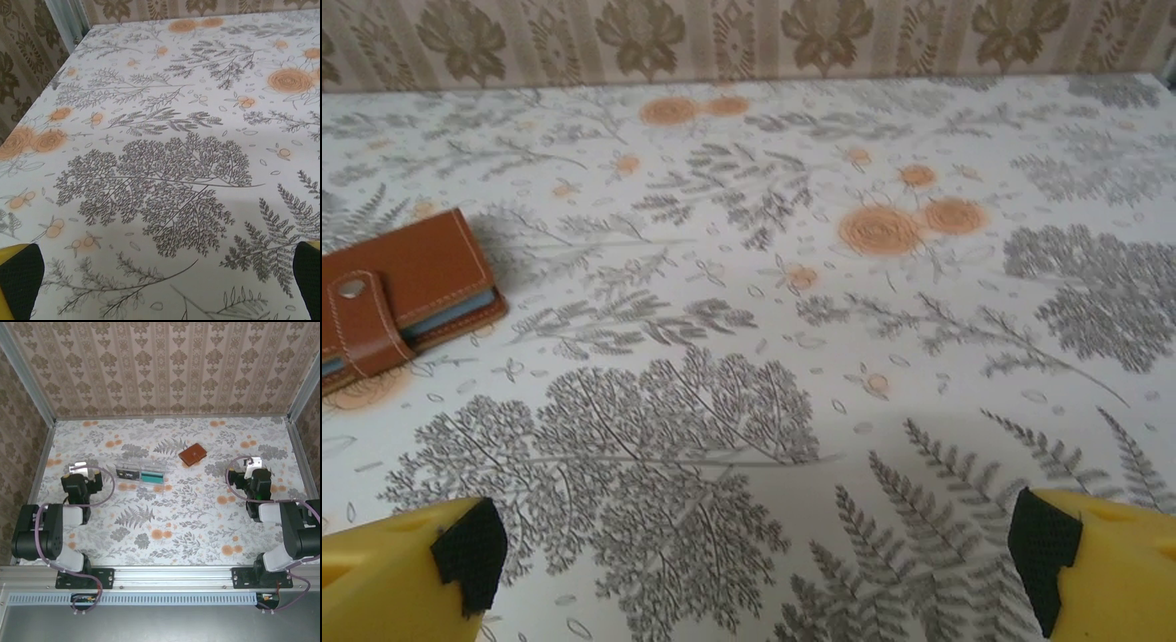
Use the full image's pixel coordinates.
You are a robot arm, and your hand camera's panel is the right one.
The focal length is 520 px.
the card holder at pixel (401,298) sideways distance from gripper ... Left 15 cm
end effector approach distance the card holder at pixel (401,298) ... 14 cm
